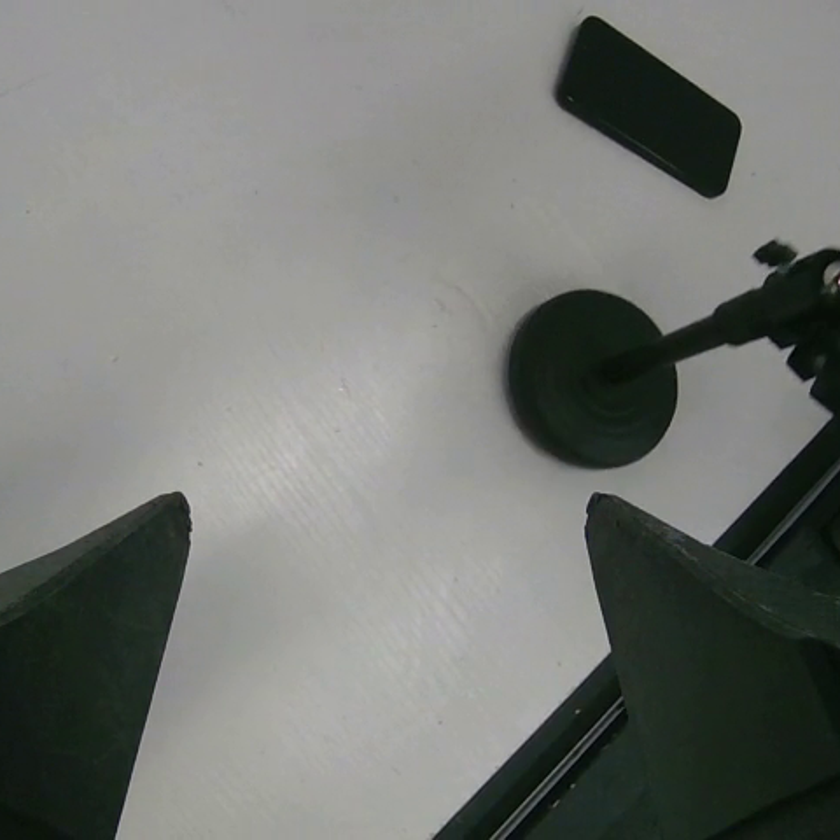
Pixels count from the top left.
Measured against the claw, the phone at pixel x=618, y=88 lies right.
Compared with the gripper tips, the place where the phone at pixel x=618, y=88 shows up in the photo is higher.
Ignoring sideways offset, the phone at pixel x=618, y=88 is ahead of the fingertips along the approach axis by 395 millimeters.
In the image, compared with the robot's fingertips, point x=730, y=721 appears lower.
